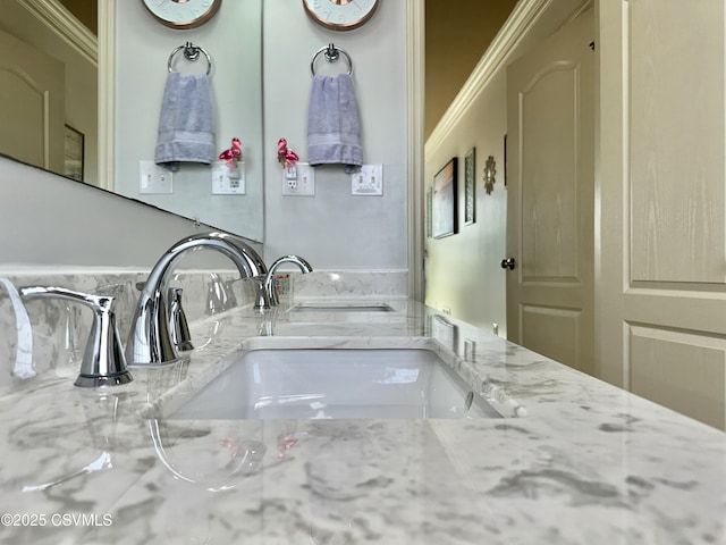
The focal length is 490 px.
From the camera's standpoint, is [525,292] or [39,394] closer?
[39,394]

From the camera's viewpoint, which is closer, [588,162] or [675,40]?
[675,40]

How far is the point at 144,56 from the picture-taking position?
0.94 m

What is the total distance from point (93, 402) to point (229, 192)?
1.19 meters

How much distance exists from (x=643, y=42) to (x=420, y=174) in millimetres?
778

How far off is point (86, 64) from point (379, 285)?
125 centimetres

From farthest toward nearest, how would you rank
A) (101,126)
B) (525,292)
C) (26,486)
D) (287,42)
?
(525,292), (287,42), (101,126), (26,486)

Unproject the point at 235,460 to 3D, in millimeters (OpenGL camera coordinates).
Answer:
(-72, -105, -276)

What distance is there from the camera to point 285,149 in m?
1.73

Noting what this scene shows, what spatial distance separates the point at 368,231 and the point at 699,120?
3.40 ft

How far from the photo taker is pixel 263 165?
177cm

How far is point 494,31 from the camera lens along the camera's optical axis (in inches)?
127

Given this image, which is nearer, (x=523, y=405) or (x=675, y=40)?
(x=523, y=405)

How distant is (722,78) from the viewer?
4.05 ft

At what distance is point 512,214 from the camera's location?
2.60 m

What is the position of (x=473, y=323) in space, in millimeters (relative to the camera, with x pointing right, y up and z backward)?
(922, -421, -4109)

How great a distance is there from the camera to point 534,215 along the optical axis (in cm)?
240

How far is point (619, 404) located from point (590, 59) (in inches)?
80.0

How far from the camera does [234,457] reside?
0.92 ft

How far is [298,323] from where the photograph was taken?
0.95 metres

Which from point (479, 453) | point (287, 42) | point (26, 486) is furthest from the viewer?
point (287, 42)

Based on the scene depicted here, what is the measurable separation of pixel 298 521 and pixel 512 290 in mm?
2579

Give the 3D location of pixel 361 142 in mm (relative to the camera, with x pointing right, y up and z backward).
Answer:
(-6, 469, -1781)
